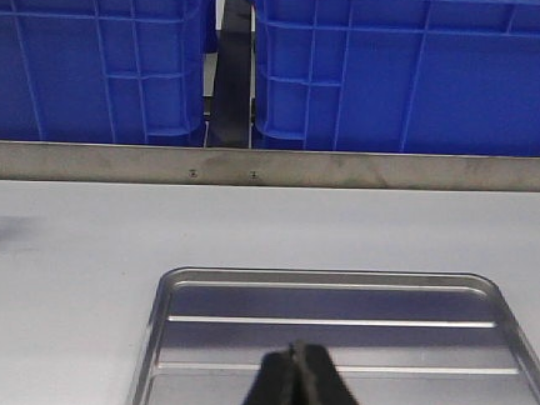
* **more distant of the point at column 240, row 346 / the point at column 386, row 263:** The point at column 386, row 263.
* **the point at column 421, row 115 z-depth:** 56.2 cm.
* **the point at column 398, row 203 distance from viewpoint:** 56.6 cm.
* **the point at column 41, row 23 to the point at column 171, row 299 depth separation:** 9.1 cm.
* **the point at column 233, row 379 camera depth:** 35.5 cm.
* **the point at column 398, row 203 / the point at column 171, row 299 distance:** 24.4 cm.
